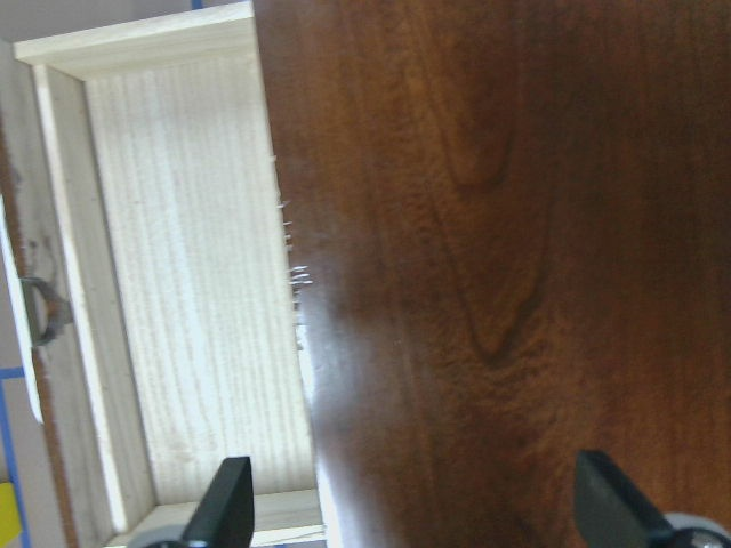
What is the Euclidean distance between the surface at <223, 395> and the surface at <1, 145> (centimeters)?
20.5

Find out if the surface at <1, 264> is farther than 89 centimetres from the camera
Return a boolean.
False

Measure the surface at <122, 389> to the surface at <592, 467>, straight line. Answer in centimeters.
32.2

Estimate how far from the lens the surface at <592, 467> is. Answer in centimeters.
13.3

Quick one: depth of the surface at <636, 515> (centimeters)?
11.1

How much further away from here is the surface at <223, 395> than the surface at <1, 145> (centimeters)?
7.3

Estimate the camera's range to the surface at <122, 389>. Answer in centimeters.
36.2

